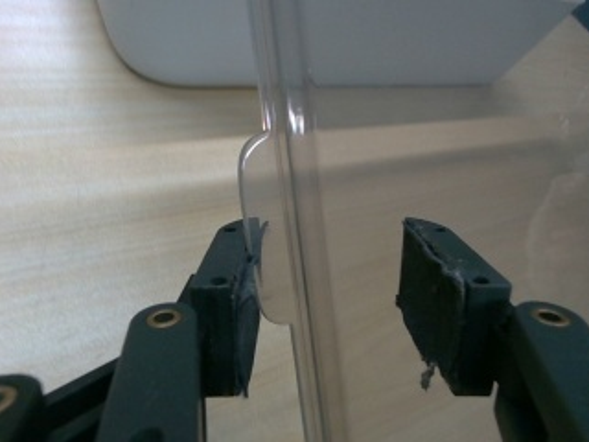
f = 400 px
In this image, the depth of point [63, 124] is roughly 16.4 cm.
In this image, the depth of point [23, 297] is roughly 12.7 cm.
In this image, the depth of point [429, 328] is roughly 8.5 cm.
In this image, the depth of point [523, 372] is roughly 6.0 cm.
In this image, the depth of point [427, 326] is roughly 8.6 cm.
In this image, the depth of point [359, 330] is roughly 16.5 cm.
